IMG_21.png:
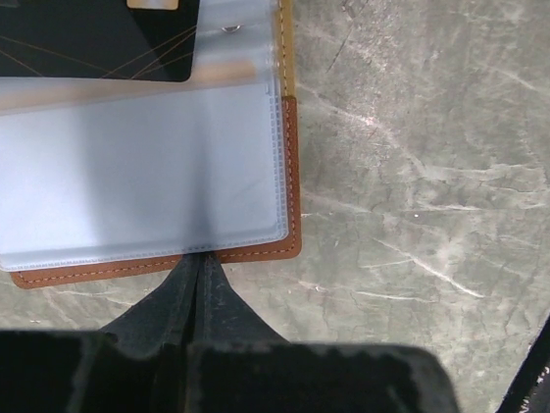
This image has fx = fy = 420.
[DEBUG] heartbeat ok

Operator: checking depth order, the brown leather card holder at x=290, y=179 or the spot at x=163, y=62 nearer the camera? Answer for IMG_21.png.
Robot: the spot at x=163, y=62
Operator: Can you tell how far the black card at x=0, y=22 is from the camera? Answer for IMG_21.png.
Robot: 0.082m
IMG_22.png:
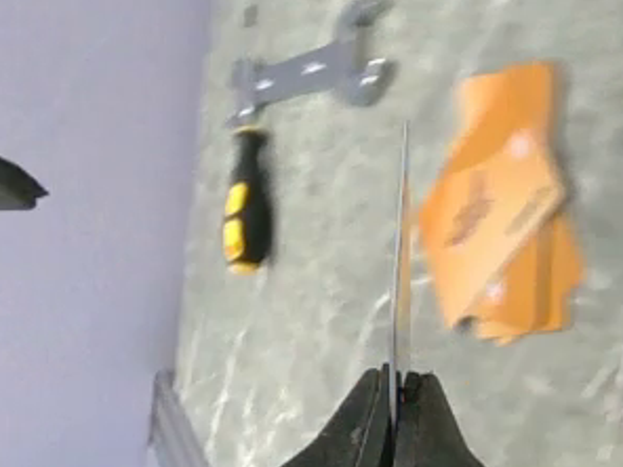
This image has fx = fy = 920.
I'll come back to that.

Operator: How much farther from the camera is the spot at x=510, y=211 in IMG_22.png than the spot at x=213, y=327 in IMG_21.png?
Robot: 0.223m
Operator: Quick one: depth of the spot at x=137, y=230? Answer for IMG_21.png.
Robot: 0.128m
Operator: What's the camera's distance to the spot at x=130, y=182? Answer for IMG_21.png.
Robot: 0.120m
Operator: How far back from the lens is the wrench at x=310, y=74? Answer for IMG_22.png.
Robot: 0.480m
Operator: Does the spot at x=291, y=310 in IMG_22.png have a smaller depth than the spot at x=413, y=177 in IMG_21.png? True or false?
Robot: false
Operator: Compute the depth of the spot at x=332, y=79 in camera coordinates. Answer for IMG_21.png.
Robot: 0.124m
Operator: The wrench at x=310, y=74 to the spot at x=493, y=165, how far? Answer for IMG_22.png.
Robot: 0.187m
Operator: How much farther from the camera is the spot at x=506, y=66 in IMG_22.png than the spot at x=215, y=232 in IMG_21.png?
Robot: 0.184m
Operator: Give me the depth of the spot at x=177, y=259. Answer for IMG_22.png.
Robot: 0.784m
